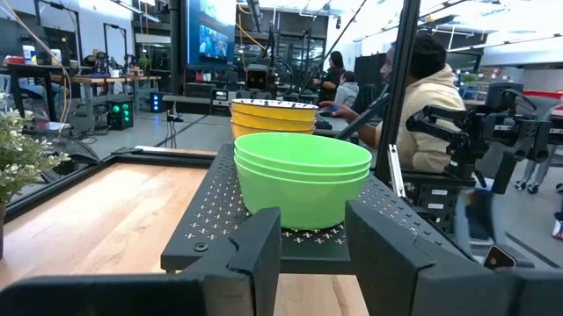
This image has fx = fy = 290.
Is the plain bright green plastic bowl at [270, 171] leftward or rightward of the gripper?
Options: right | left
=> left
How far should you strafe to line up with the black perforated rack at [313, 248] (centimetres)?
=> right by 1.1cm
How far across, left or right, is the potted plant at [26, 159] from the jaws?
Options: right by 30.7cm | left by 30.7cm
=> left by 30.7cm
Per the end effector's camera, does it need to go up or down to point at the black perforated rack?
Options: down | up
=> down
